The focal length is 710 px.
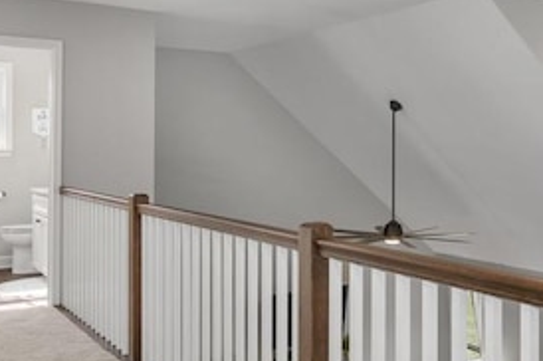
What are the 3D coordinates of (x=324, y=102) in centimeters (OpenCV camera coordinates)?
(58, -85, 768)

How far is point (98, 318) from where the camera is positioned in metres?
4.82

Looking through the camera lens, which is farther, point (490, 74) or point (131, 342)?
point (490, 74)

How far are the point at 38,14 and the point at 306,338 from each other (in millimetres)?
4092

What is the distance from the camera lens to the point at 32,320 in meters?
5.25

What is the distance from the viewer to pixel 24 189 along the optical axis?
847 cm

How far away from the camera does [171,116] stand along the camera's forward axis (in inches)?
304

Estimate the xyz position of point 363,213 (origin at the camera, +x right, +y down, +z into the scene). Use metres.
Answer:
(1.16, 0.41, 8.87)

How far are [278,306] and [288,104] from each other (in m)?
5.84

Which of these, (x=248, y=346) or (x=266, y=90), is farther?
(x=266, y=90)

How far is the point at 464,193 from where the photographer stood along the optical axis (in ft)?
24.0

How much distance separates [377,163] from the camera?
26.6ft

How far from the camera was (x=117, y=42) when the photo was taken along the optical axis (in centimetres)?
588

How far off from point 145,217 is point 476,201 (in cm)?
437

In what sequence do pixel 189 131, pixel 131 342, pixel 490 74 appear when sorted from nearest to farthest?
pixel 131 342 → pixel 490 74 → pixel 189 131

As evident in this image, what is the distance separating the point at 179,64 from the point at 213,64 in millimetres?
393

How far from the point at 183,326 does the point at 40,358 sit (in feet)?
4.08

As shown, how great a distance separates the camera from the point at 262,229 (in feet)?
8.71

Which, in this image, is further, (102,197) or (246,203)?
(246,203)

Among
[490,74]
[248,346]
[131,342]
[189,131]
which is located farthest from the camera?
[189,131]

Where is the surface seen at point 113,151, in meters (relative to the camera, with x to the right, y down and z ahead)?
(-1.19, -0.24, 5.89)

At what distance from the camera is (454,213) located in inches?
308

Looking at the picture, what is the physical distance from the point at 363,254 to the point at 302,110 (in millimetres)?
6169
